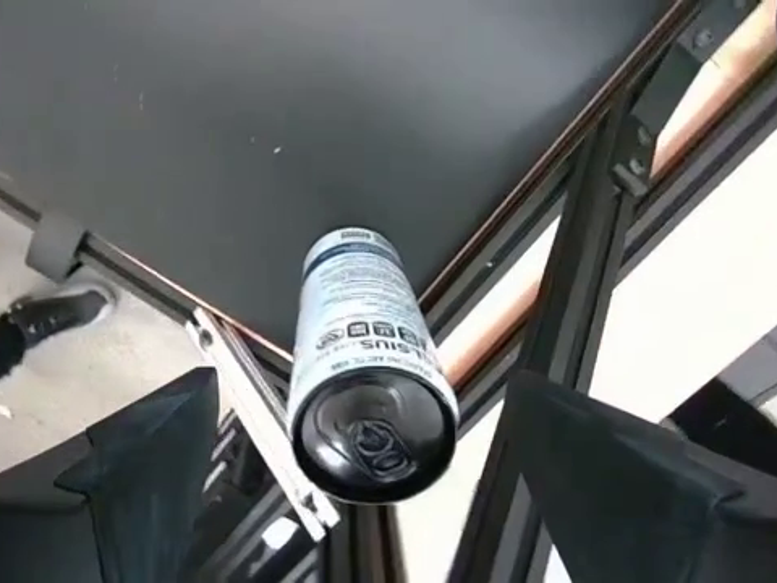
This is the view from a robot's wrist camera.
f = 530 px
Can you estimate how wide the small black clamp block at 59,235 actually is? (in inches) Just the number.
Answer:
1.1
